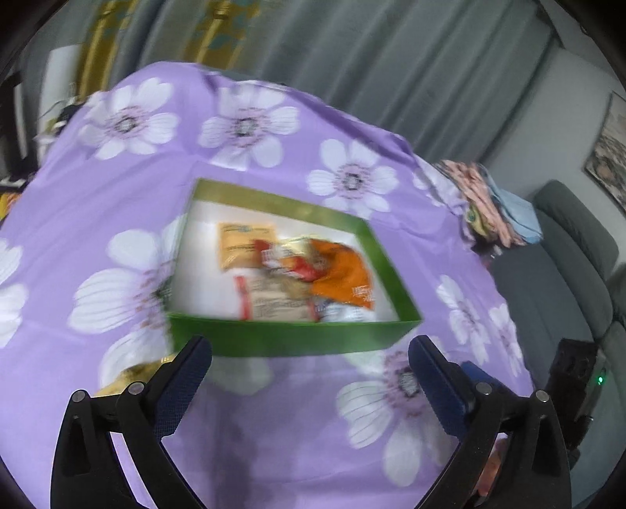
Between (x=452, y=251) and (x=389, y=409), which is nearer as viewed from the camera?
(x=389, y=409)

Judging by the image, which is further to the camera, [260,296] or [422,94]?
[422,94]

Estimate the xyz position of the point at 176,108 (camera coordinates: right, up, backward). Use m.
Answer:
(-0.298, 0.353, -0.387)

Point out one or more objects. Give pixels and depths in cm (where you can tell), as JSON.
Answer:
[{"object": "orange packet", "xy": [340, 274], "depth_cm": 24.1}, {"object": "purple flowered cloth", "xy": [274, 431], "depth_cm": 17.6}, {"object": "yellow packet", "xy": [243, 247], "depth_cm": 27.6}, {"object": "grey sofa", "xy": [567, 255]}, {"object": "green box", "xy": [297, 337], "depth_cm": 20.5}, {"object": "gold wrapper", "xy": [133, 376], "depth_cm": 11.7}]

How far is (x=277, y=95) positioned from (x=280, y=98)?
0.42 inches

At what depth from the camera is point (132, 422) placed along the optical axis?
1.72 inches

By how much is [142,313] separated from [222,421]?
12.7 cm

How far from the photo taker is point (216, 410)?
169 mm

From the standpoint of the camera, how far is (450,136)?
1.015 metres

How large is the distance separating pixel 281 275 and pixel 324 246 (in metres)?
0.059

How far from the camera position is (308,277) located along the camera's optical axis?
26.0 cm

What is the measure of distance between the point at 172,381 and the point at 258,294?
0.640ft

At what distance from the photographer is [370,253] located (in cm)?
36.6

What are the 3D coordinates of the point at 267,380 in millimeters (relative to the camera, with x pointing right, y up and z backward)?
(-42, -108, -211)

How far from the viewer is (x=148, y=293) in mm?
208

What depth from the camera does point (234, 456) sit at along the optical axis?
0.473 ft

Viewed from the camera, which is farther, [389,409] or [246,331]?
[389,409]

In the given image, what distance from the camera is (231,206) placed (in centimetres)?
31.1
